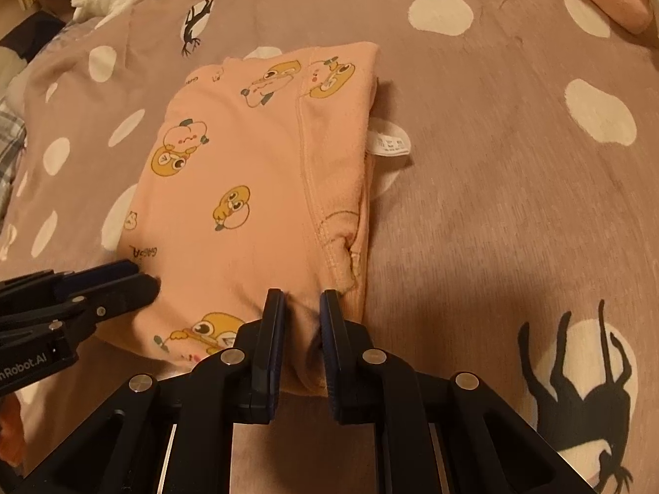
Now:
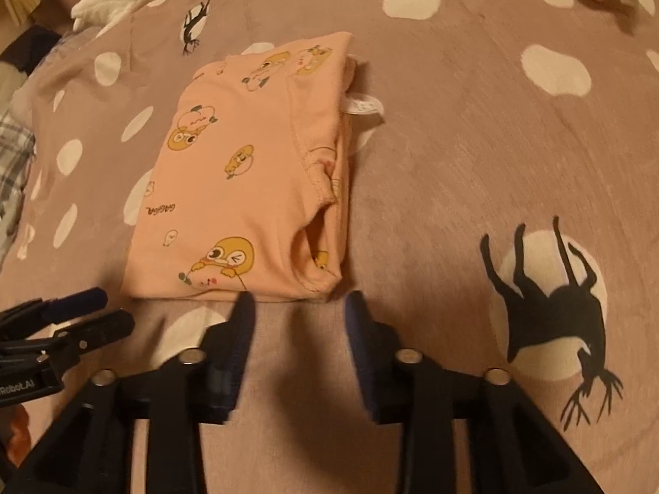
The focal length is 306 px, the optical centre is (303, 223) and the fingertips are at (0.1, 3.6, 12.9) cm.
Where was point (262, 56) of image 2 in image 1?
[266, 63]
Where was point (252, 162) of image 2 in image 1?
[248, 214]
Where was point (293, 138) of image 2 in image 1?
[305, 190]
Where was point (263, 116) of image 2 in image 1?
[262, 143]
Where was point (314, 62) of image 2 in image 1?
[333, 81]
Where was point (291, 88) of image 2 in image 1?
[302, 114]
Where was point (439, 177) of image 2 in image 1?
[477, 244]
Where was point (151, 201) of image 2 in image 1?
[134, 238]
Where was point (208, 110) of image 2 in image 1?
[200, 126]
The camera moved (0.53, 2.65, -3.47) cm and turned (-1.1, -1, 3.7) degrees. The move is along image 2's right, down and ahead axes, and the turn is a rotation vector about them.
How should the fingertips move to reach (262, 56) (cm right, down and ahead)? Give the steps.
Same point in image 1: (266, 63)
Lens distortion: too large to triangulate
Depth ≈ 24.2 cm
Right of the camera ≈ -3.7 cm
Down from the camera ≈ -15.0 cm
Offset = (right, down, depth) - fingertips = (-3.7, -15.0, 24.2) - (0.1, 3.6, 12.9) = (-3.8, -18.6, 11.3) cm
Between the fingers? no
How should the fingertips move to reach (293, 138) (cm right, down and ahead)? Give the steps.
Same point in image 1: (305, 190)
Lens distortion: too large to triangulate
Depth ≈ 17.5 cm
Right of the camera ≈ -0.5 cm
Down from the camera ≈ -5.1 cm
Offset = (right, down, depth) - fingertips = (-0.5, -5.1, 17.5) - (0.1, 3.6, 12.9) = (-0.6, -8.7, 4.6) cm
Between the fingers? no
